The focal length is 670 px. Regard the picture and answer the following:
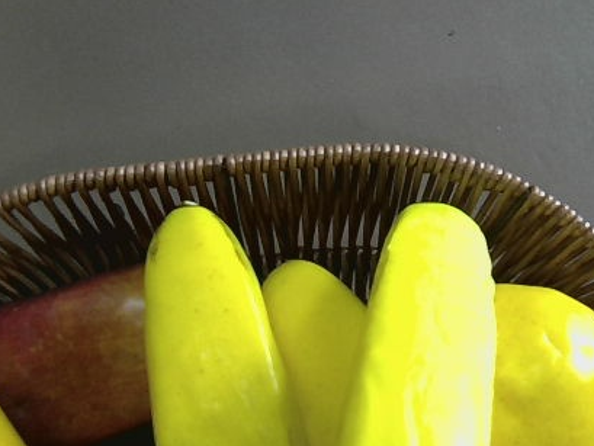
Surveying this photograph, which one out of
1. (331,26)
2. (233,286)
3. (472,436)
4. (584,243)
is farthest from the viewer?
(331,26)

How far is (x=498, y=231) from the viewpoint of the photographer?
0.245 meters

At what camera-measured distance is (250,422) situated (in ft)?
0.573

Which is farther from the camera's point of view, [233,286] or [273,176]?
[273,176]

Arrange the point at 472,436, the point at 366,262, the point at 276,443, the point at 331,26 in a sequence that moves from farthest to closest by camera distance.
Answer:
the point at 331,26
the point at 366,262
the point at 276,443
the point at 472,436

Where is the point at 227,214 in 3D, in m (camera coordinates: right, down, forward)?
(-0.025, -0.003, 0.245)

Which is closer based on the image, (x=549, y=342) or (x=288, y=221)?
(x=549, y=342)

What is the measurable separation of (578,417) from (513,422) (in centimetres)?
1.9

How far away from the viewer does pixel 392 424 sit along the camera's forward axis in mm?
141

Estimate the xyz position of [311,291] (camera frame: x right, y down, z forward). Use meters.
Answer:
(0.005, 0.022, 0.217)

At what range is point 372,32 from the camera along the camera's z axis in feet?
0.935

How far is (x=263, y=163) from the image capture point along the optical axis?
0.768 ft

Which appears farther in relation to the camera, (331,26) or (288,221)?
(331,26)

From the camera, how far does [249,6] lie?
0.945 feet

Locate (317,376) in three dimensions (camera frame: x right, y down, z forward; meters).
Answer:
(0.006, 0.046, 0.198)

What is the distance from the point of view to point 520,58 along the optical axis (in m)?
0.282

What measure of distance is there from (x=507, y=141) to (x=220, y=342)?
0.520 ft

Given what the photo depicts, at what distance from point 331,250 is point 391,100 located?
70 mm

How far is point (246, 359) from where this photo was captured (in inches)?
7.20

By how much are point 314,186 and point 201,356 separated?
0.083 meters

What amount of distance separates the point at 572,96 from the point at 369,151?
0.345ft

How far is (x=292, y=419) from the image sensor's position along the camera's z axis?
0.181 meters

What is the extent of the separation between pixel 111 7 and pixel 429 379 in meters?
0.217
